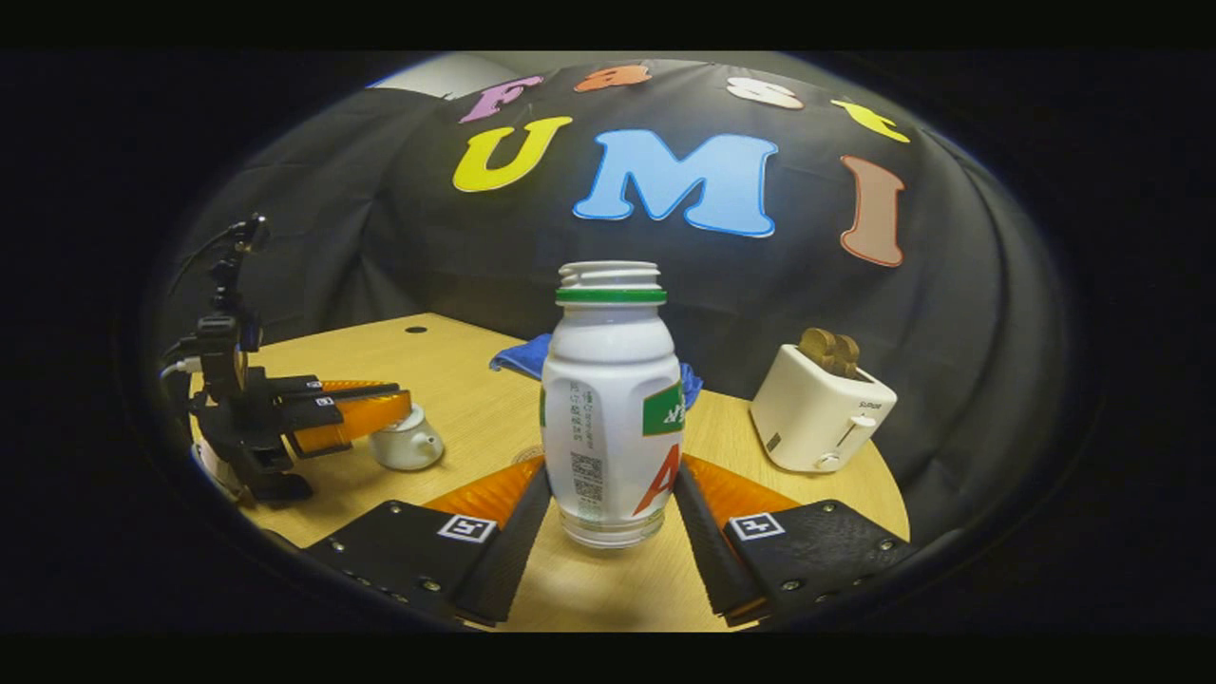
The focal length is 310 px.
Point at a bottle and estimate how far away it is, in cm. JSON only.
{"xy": [610, 373], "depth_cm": 9.7}
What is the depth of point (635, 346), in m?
0.098
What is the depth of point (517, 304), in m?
0.652
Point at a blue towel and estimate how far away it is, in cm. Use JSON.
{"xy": [521, 357], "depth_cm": 49.8}
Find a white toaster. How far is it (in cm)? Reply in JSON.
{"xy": [821, 411], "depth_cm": 26.8}
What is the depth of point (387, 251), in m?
0.706
